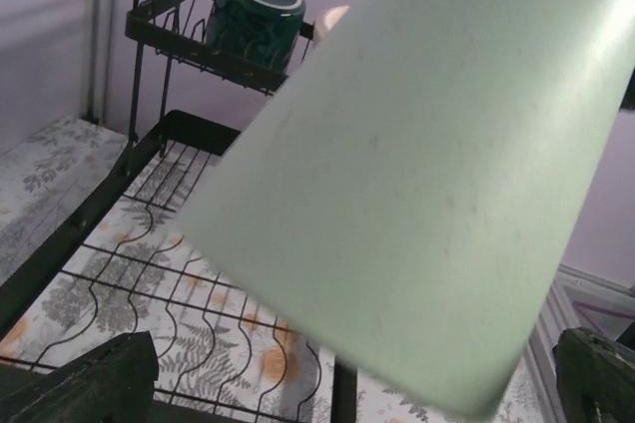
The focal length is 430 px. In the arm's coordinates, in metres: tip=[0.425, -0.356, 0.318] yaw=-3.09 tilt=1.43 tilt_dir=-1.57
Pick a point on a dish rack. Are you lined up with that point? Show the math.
Dish rack: pixel (145, 279)
Where the gripper would land if it went straight down: (353, 354)
Error right in the image ≈ -0.120 m
Error up in the image ≈ 0.269 m
Image right, in the arm's axes = (cos(yaw), sin(yaw)) = (cos(-3.09), sin(-3.09)) = (-0.999, -0.052)
Image up, in the arm's axes = (-sin(yaw), cos(yaw)) = (0.052, -0.999)
Move = error right × image right + error up × image up = -0.120 × (-0.999, -0.052) + 0.269 × (0.052, -0.999) = (0.134, -0.262) m
Target = tip + move = (0.425, -0.356) + (0.134, -0.262) = (0.559, -0.618) m
Distance to move = √(0.134² + (-0.262)²) = 0.294 m
Lined up (within 0.02 m)? 0.294 ≥ 0.02, so no
